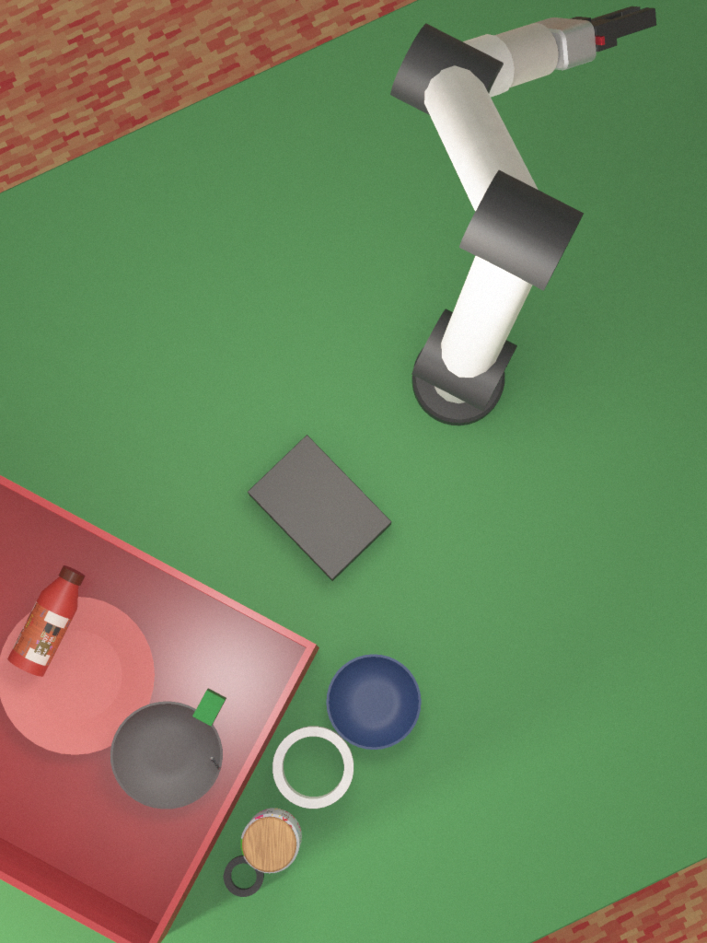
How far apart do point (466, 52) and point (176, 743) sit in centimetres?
91.2

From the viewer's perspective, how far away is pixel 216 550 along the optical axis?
252.1 centimetres

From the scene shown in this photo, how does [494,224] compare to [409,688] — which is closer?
[494,224]

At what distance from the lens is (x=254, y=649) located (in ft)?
8.219

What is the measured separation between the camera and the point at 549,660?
2506 millimetres

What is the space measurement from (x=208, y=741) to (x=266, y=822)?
162 mm

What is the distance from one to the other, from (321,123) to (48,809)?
3.063ft

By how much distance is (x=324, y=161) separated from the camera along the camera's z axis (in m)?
2.573

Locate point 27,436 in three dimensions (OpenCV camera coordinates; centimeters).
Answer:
(-41.3, -4.5, 253.7)

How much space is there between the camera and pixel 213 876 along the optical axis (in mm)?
2479

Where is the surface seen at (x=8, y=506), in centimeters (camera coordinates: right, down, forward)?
(-43.4, 4.5, 252.4)

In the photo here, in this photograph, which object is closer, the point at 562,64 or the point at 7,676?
the point at 562,64

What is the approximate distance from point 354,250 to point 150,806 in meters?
0.744

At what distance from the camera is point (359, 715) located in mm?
2495

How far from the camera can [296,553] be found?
252.1cm

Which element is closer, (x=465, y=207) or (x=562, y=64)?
(x=562, y=64)

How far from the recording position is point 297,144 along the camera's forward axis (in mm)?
2576
